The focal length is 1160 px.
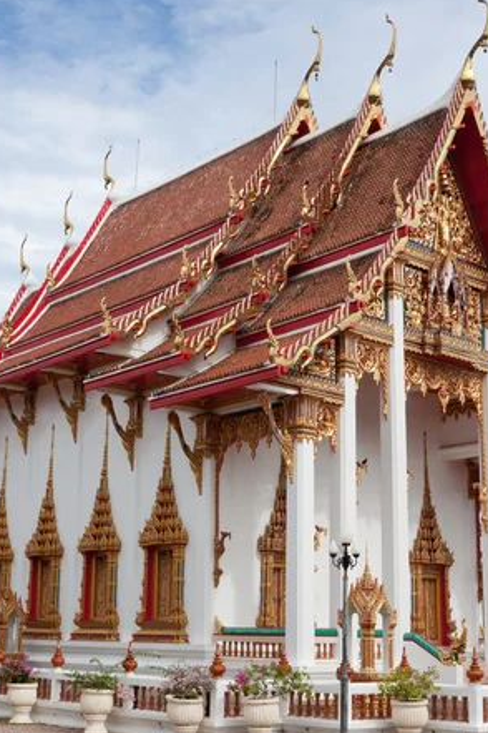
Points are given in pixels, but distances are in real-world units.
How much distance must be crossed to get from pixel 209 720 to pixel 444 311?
6.61m

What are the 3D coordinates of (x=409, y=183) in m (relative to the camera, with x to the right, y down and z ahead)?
(2.19, -2.43, 15.47)

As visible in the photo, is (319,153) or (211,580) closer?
(211,580)

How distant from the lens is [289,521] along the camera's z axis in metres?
13.4

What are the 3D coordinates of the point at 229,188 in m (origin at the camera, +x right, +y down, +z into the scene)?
(-0.22, -2.71, 17.74)

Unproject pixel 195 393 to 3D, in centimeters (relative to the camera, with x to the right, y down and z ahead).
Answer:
(-58, 32, 1381)

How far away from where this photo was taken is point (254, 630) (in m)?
14.3

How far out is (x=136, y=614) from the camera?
15.8m

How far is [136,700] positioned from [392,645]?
3.00m

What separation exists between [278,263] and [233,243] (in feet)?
6.74

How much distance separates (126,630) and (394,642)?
4114 millimetres

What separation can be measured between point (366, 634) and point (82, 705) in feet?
10.7

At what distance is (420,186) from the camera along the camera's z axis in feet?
49.6

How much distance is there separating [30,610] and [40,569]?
2.13 ft

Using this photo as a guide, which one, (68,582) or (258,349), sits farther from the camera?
(68,582)

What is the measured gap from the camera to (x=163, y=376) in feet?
51.6

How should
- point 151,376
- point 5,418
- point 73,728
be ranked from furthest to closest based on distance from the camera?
point 5,418
point 151,376
point 73,728

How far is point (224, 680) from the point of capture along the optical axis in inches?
473

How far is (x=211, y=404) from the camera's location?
14929 mm

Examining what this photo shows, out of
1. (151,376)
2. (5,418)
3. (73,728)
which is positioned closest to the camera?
(73,728)

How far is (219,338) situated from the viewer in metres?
15.2

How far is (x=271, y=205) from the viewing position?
706 inches
